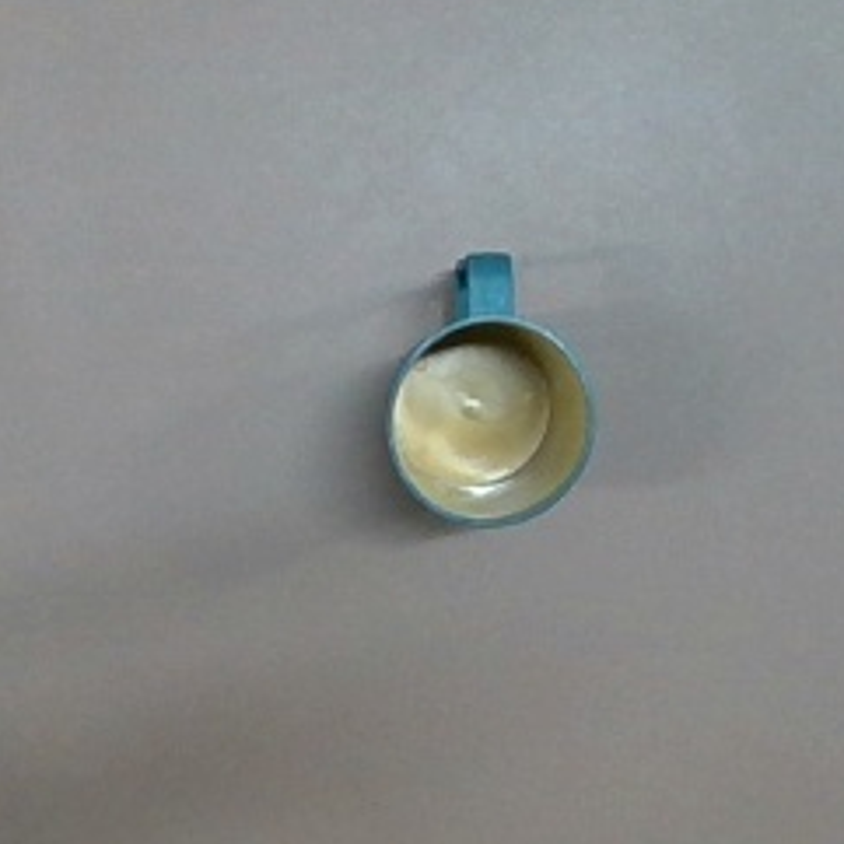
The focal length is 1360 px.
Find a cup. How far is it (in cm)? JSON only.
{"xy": [492, 414], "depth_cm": 62.1}
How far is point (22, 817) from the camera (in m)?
0.665
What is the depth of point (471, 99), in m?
0.602
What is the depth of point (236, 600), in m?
0.642
